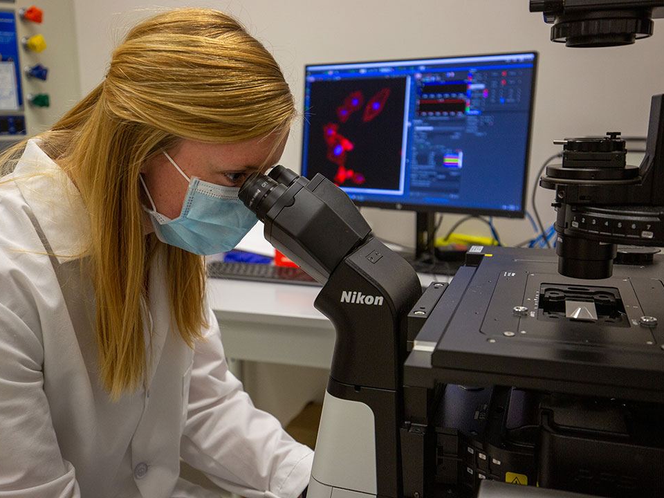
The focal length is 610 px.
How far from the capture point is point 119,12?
2.18 meters

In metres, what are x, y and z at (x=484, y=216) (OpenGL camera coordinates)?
(0.46, 0.10, -1.85)

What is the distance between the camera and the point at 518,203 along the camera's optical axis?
1569mm

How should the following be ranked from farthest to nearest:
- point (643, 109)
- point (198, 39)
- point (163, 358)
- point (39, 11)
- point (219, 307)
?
point (39, 11) > point (643, 109) > point (219, 307) > point (163, 358) > point (198, 39)

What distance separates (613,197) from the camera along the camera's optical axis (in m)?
0.60

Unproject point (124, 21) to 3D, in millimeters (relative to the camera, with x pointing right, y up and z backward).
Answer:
(-342, 374, -1003)

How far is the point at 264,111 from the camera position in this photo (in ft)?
2.60

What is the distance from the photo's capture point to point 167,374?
3.29ft

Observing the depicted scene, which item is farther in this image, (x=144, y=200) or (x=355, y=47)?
(x=355, y=47)

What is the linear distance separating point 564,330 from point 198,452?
2.40 ft

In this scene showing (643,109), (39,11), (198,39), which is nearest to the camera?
(198,39)

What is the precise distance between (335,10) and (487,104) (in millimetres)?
643

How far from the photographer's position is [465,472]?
65 cm

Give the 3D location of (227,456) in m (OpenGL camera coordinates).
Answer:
(-0.18, -0.35, -1.04)

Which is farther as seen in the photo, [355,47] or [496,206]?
[355,47]

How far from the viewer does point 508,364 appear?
52 cm

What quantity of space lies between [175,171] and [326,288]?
31 centimetres

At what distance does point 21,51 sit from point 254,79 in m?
1.74

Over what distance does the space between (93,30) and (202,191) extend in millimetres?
1725

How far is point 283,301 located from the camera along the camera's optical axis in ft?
4.57

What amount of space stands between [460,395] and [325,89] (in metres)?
1.20

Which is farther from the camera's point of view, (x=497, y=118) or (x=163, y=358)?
(x=497, y=118)

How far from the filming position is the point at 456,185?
1623 mm
